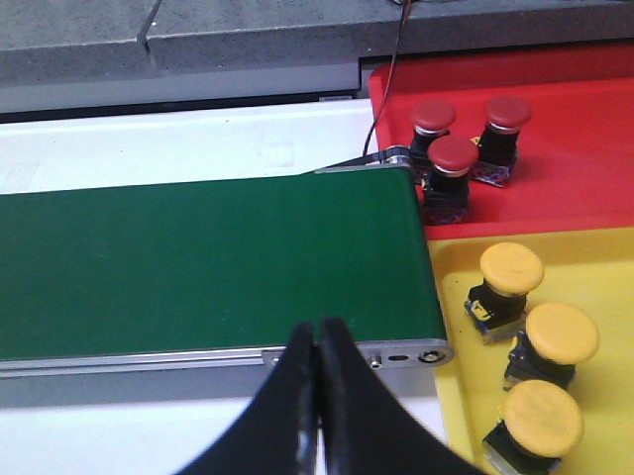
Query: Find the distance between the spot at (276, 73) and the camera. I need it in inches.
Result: 21.5 in
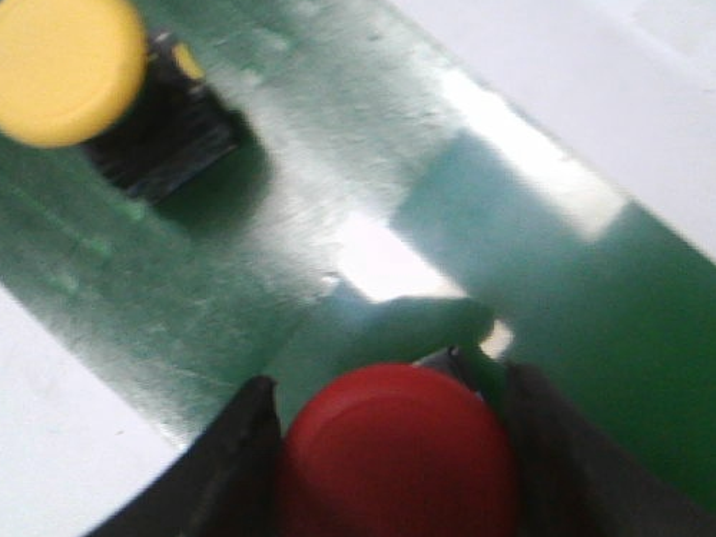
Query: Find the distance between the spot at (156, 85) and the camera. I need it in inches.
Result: 7.3 in
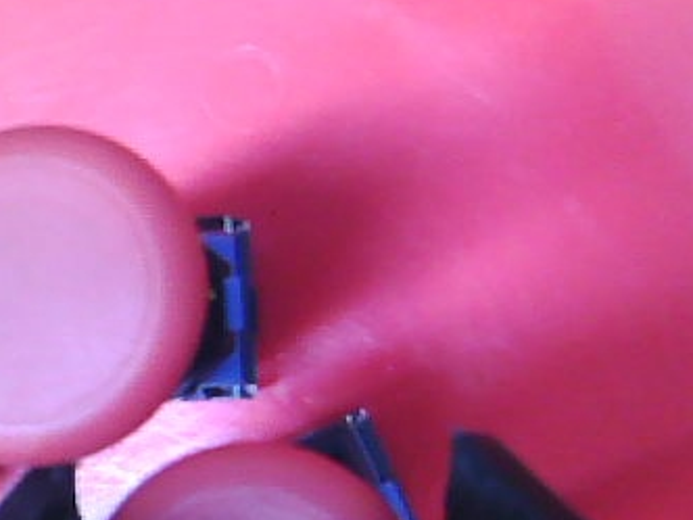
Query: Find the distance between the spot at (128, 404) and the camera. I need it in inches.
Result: 4.3 in
